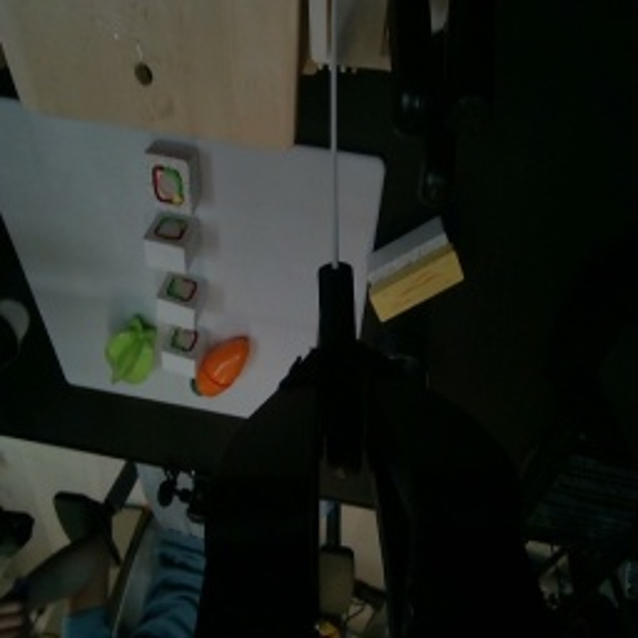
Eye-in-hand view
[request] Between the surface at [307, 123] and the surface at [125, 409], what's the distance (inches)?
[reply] About 15.3in.
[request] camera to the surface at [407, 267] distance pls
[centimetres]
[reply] That's 33.0cm.
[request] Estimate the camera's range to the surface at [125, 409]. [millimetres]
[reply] Approximately 522mm.
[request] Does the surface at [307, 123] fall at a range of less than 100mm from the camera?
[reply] No
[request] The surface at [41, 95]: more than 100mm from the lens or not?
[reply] Yes
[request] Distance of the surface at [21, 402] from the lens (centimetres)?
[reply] Around 54.9cm.
